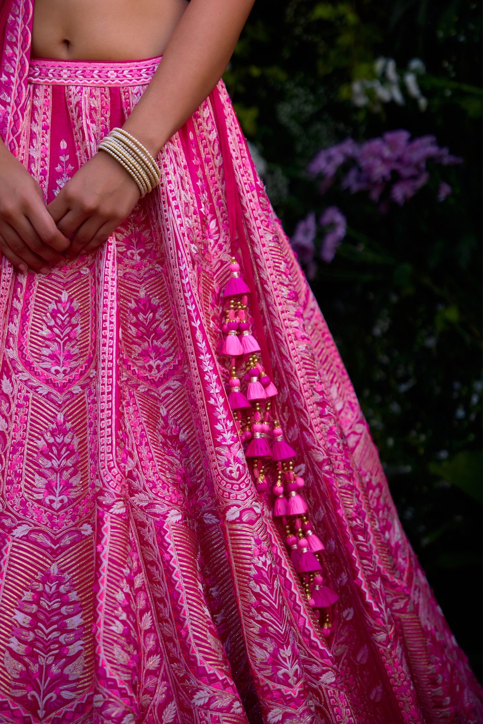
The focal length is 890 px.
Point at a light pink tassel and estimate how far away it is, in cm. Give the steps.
Pixel: (258, 439)
Endpoints: (257, 404), (259, 457)
Size in the image = √((259 - 257)² + (457 - 404)²) = 53 px
Actual size ≈ 5.3 cm
Depth = focal length × actual size / size in the image = 890 × 5.3 / 53 = 89.0 cm
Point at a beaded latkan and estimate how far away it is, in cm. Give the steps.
Pixel: (277, 450)
Endpoints: (233, 256), (326, 633)
Size in the image = √((326 - 233)² + (633 - 256)²) = 388 px
Actual size ≈ 40.0 cm
Depth = focal length × actual size / size in the image = 890 × 40.0 / 388 = 91.8 cm
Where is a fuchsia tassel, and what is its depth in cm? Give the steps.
Pixel: (232, 337)
Endpoints: (231, 308), (232, 356)
Size in the image = √((232 - 231)² + (356 - 308)²) = 48 px
Actual size ≈ 4.9 cm
Depth = focal length × actual size / size in the image = 890 × 4.9 / 48 = 90.9 cm
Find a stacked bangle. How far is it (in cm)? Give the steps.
Pixel: (133, 159)
Endpoints: (109, 133), (156, 185)
Size in the image = √((156 - 109)² + (185 - 133)²) = 70 px
Actual size ≈ 6.9 cm
Depth = focal length × actual size / size in the image = 890 × 6.9 / 70 = 87.7 cm
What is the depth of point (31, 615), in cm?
81.2
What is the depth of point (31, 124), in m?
0.914
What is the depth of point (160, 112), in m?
0.880
